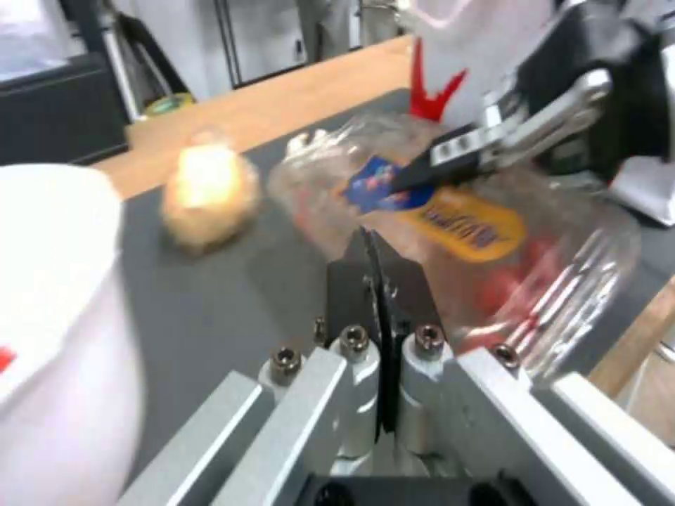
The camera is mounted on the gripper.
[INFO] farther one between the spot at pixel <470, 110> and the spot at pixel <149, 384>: spot at pixel <470, 110>
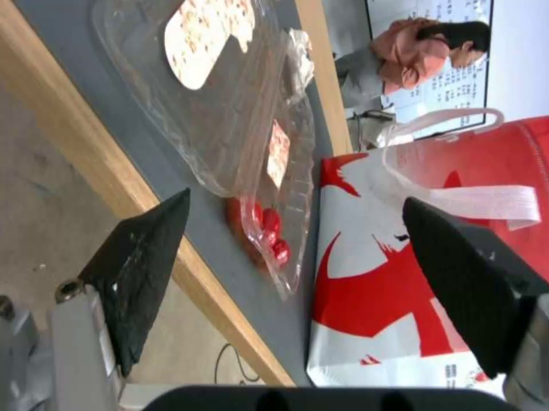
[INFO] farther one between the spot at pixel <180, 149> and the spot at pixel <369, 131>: spot at pixel <369, 131>
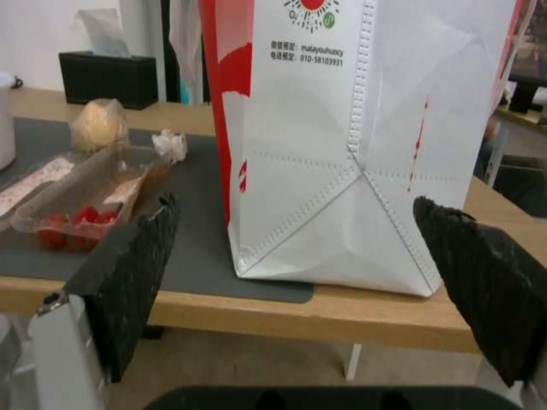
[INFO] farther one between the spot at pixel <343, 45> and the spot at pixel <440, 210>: spot at pixel <343, 45>
